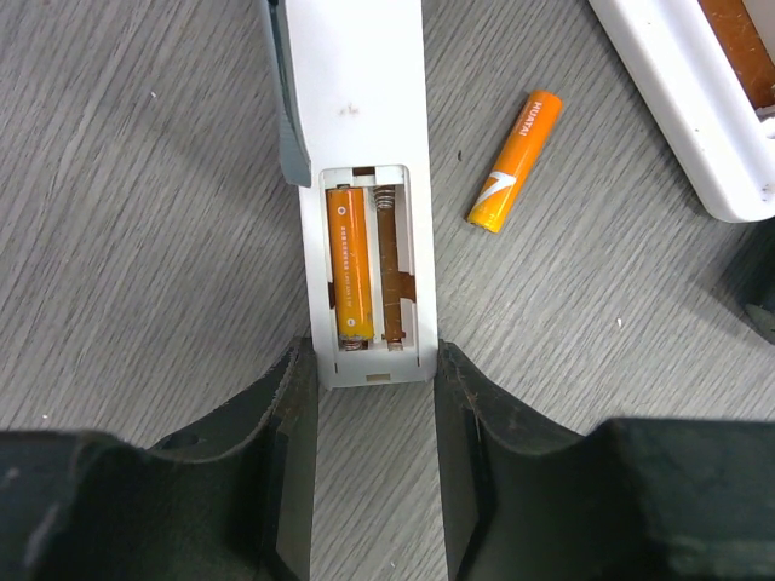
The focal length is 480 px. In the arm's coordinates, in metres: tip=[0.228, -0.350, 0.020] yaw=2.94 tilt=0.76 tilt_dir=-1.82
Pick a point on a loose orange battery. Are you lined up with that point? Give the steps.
Loose orange battery: at (515, 164)
Spot straight below the gripper: (377, 351)
Error right in the image ≈ 0.039 m
Error up in the image ≈ 0.057 m
Image right, in the arm's axes = (cos(yaw), sin(yaw)) = (cos(2.94), sin(2.94)) = (-0.980, 0.200)
Image up, in the arm's axes = (-sin(yaw), cos(yaw)) = (-0.200, -0.980)
Move = error right × image right + error up × image up = 0.039 × (-0.980, 0.200) + 0.057 × (-0.200, -0.980) = (-0.050, -0.048) m
New position = tip + move = (0.228, -0.350) + (-0.050, -0.048) = (0.178, -0.398) m
Distance to move = √((-0.050)² + (-0.048)²) = 0.069 m
Lined up (within 0.02 m)? 0.069 ≥ 0.02, so no
